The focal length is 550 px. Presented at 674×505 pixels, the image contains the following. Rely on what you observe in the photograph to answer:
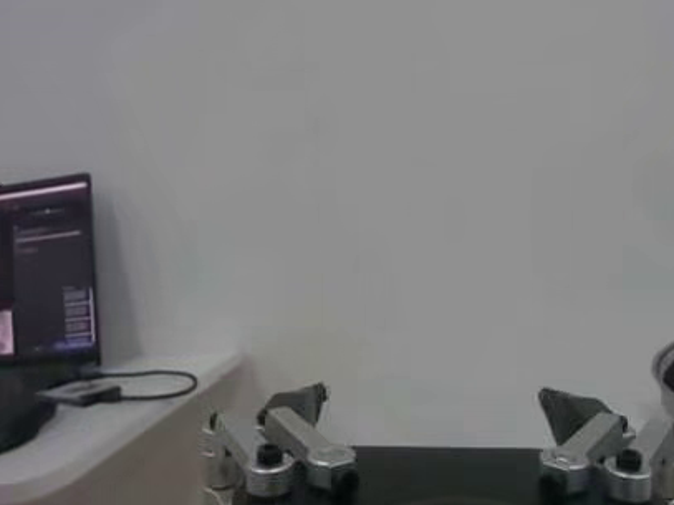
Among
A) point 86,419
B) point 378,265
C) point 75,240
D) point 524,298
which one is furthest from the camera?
point 75,240

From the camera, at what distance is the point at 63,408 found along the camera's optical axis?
1.973ft

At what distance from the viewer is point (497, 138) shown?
646mm

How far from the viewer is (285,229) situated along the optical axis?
2.388 feet

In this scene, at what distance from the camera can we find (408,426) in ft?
2.28

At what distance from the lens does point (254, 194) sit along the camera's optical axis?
0.74m

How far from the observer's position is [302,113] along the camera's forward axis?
714 mm

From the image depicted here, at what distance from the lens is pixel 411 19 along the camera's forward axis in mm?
668

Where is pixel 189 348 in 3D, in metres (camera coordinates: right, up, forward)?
(-0.197, -0.131, 0.773)

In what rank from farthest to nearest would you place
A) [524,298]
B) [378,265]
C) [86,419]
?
[378,265]
[524,298]
[86,419]

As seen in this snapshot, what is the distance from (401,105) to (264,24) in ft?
0.69

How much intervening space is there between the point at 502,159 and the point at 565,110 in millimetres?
94

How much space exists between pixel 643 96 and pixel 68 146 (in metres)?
0.76

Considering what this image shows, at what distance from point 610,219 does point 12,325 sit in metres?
0.79

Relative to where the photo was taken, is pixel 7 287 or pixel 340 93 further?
pixel 7 287

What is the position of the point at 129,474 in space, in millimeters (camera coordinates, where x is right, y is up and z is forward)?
(-291, -316, 814)

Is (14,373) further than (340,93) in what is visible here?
Yes

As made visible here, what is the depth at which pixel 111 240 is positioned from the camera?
798 mm

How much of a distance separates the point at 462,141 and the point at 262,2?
0.32m

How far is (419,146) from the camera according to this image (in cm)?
67.3

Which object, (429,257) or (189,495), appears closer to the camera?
(429,257)

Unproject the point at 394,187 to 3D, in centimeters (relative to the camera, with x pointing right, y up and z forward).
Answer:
(7.5, 8.1, 68.5)

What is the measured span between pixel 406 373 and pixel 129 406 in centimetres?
31.8
